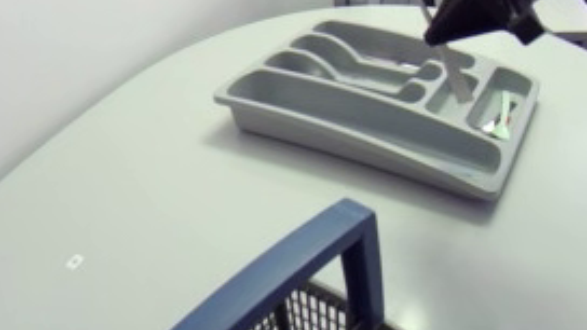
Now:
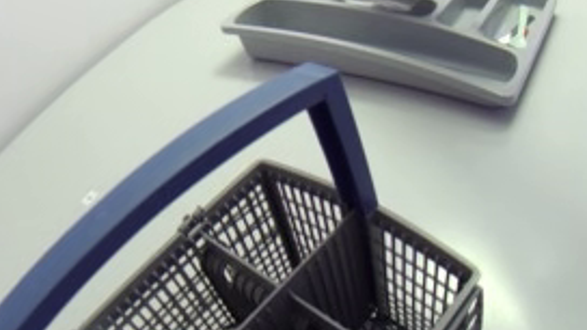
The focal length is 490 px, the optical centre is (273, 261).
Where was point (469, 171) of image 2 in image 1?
[451, 263]
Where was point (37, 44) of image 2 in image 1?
[24, 91]
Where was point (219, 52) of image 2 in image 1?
[206, 120]
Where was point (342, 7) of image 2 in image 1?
[333, 86]
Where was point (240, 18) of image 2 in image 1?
[232, 89]
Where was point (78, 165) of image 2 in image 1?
[62, 225]
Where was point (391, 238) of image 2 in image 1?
out of view
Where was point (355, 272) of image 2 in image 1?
out of view
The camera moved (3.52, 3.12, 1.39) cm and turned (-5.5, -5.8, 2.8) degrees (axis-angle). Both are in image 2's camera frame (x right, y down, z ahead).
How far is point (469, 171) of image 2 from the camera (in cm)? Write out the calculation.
Same point in image 1: (451, 263)
Lens distortion: too large to triangulate
Depth: about 40.0 cm
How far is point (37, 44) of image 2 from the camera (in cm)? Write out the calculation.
Same point in image 1: (24, 91)
Lens distortion: too large to triangulate
Depth: about 63.8 cm
